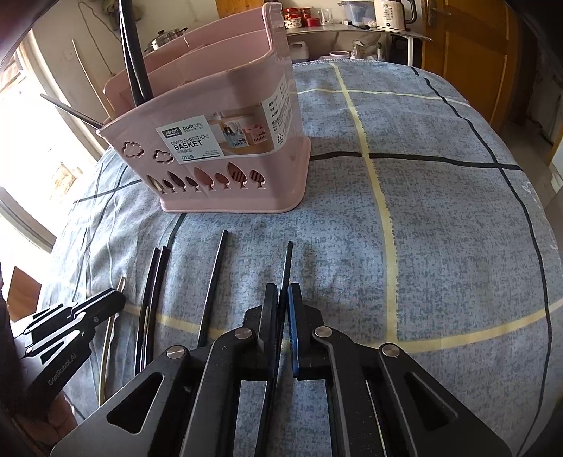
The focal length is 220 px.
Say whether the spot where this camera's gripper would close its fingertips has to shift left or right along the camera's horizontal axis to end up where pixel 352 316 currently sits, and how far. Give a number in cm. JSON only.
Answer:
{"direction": "right", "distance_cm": 4.0}

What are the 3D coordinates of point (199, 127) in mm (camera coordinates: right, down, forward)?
(-46, -62, 106)

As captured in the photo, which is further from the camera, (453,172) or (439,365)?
(453,172)

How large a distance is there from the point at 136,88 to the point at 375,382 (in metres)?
0.18

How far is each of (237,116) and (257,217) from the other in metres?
0.08

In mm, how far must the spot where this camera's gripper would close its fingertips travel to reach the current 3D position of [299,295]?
23

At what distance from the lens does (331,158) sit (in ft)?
0.58

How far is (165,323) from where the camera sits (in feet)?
0.44

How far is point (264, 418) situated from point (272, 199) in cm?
14.6

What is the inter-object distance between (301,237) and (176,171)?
105 mm

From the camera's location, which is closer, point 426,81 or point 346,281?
point 346,281

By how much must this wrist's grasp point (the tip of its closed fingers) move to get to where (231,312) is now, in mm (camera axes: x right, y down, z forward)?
(-32, 13, 1)

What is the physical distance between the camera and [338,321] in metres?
0.11

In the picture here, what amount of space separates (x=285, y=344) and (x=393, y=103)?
0.29 metres

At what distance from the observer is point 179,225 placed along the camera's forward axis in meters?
0.18

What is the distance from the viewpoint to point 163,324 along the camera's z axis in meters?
0.14

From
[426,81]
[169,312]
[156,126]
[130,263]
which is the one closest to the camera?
[156,126]

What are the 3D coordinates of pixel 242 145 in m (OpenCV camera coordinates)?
(-0.021, -0.052, 0.116)

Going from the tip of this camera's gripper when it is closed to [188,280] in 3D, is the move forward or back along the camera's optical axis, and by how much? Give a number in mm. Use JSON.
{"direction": "forward", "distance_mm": 19}

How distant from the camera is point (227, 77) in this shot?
0.249ft

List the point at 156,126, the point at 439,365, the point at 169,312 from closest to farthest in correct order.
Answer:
the point at 439,365, the point at 156,126, the point at 169,312

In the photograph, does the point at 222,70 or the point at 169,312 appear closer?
the point at 222,70

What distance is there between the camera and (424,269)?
0.11 meters

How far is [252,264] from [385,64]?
43.8 centimetres

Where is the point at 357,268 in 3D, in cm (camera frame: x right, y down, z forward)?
(4.7, 2.0, 12.6)

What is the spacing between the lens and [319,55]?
1.01 m

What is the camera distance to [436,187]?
0.14m
